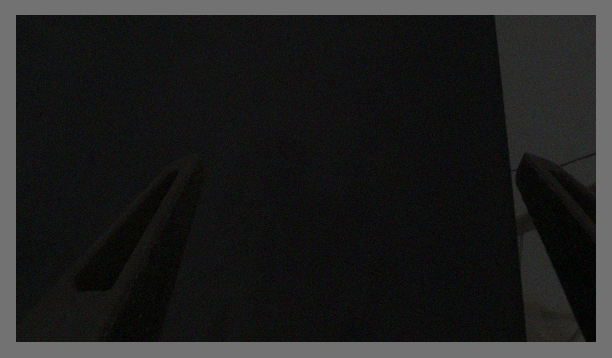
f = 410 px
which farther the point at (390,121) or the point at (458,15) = the point at (458,15)
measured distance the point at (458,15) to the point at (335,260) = 32.7 centimetres
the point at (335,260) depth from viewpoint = 34.8 centimetres
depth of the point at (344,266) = 34.7 centimetres
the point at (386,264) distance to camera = 35.3 centimetres
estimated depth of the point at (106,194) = 34.0 centimetres
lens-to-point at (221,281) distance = 32.9 centimetres
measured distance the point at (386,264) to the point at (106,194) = 24.1 centimetres
